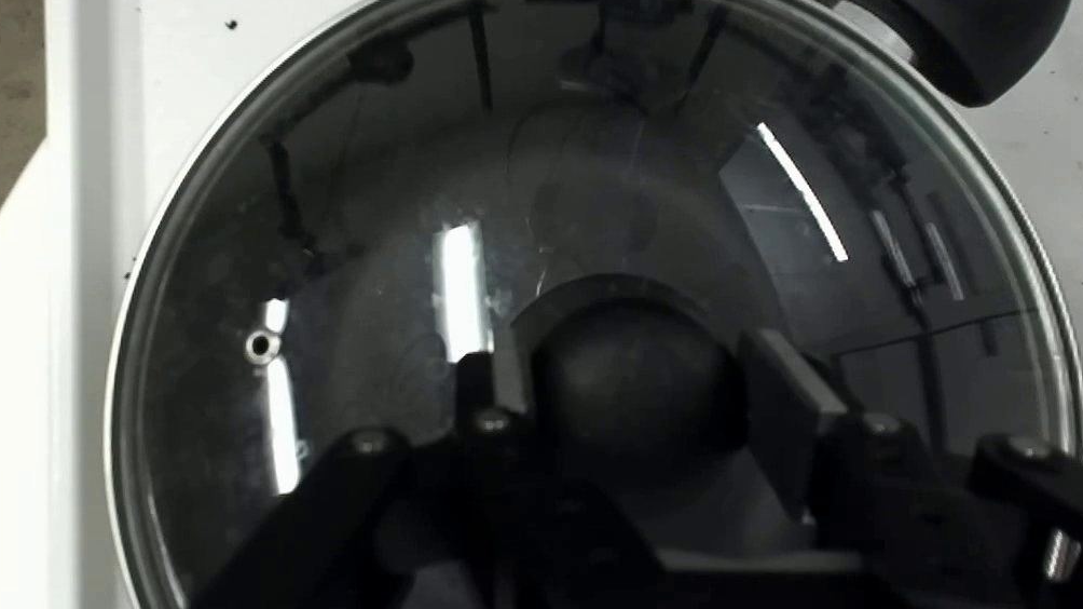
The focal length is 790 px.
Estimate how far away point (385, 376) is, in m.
0.21
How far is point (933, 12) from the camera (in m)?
0.22
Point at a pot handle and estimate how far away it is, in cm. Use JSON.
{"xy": [975, 23], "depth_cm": 22.3}
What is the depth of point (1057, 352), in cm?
19.3
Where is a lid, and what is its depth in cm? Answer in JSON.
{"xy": [587, 112], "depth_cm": 22.2}
